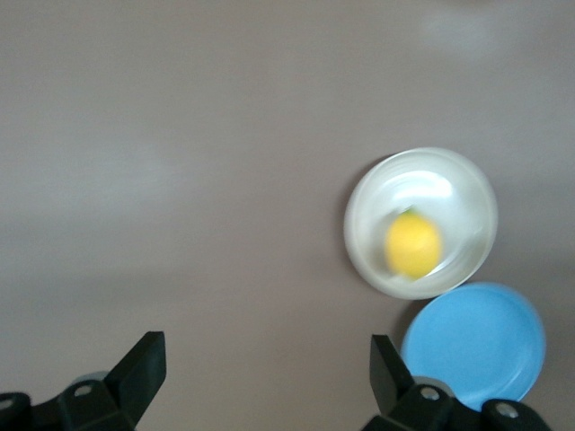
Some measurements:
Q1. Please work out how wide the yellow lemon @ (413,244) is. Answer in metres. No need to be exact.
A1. ~0.07 metres

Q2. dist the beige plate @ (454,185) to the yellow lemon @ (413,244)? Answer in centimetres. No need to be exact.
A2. ~12 centimetres

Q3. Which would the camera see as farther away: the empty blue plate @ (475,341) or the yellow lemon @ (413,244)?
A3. the empty blue plate

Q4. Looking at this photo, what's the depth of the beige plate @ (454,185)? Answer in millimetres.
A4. ~470 millimetres

